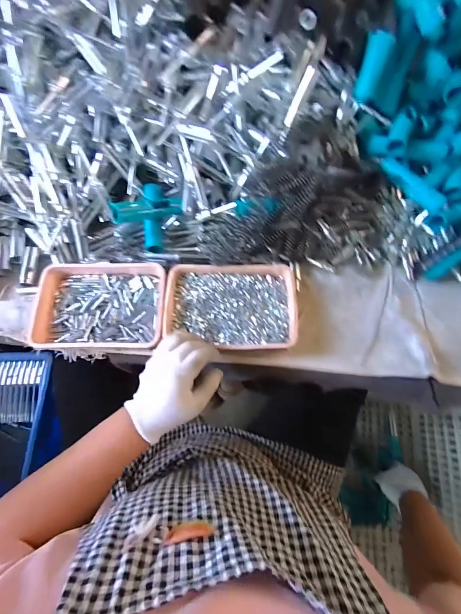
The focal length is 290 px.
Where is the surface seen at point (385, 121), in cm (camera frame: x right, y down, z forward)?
(26.4, -31.7, 49.6)

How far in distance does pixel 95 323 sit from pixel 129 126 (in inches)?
12.87

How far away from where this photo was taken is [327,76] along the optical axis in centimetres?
46.3

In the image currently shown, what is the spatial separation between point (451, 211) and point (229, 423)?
2.589 feet

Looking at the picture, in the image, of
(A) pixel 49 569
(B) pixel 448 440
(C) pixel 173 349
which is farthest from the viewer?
(B) pixel 448 440

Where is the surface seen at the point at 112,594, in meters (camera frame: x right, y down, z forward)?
(-0.077, 0.187, 0.189)

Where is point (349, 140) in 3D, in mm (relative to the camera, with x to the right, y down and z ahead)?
(213, -299, 520)

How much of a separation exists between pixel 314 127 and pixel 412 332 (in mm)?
368

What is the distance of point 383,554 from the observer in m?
0.820

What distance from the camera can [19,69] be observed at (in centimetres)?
46.6

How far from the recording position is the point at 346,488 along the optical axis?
952 mm

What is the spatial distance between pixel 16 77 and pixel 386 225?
26.10 inches

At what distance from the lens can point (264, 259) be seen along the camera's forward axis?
0.509m

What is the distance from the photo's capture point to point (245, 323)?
0.455m

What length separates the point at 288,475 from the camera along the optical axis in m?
0.504

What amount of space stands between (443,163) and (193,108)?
1.436ft

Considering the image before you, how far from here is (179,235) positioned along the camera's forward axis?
53.3 cm

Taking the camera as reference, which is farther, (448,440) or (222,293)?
(448,440)

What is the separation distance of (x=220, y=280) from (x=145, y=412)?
235mm

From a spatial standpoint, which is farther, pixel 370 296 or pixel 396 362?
pixel 370 296

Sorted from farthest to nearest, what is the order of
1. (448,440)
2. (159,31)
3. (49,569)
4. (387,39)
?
1. (448,440)
2. (159,31)
3. (387,39)
4. (49,569)

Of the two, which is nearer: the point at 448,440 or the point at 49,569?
the point at 49,569

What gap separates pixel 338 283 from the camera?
0.505m
